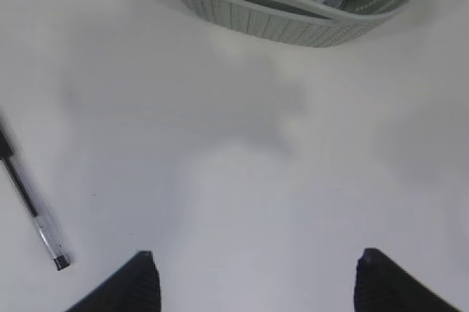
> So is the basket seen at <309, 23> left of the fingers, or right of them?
The basket seen at <309, 23>? right.
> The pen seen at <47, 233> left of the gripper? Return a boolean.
true
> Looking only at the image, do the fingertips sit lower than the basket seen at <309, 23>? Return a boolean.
True.
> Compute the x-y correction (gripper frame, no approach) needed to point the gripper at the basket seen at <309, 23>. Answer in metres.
The gripper should go 0.032 m right and 0.061 m up.
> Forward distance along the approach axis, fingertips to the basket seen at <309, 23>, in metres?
0.130 m more.
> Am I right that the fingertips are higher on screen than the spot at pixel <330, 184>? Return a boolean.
False.
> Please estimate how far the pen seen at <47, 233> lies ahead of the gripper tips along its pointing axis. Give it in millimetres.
Roughly 136 mm.
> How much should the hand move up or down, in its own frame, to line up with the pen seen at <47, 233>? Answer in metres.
For the arm to point straight at the pen seen at <47, 233>, its up/down shift in the gripper's frame is 0.073 m down.
